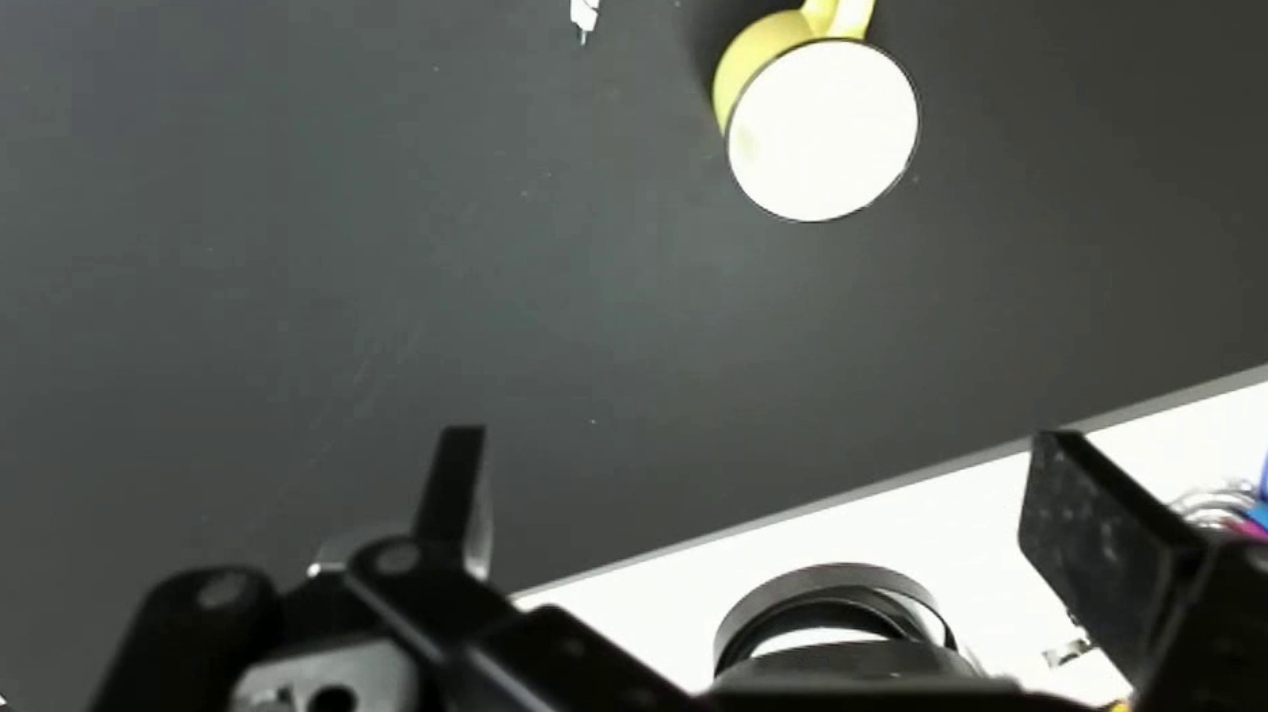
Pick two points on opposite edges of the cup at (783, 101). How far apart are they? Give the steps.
Physical size ≈ 8.7 cm
Opposite edges: (719, 122), (898, 65)
Size in pixels = sqrt((898 - 719)^2 + (122 - 65)^2) = 188 px
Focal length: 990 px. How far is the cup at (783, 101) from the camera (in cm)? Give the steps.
Depth = focal length * physical size / size in pixels = 990 * 8.7 / 188 = 45.8 cm
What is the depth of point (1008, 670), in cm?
83.0
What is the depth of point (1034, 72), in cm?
56.3
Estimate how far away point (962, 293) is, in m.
0.637
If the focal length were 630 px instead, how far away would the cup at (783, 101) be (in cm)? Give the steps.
Depth = focal length * physical size / size in pixels = 630 * 8.7 / 188 = 29.2 cm
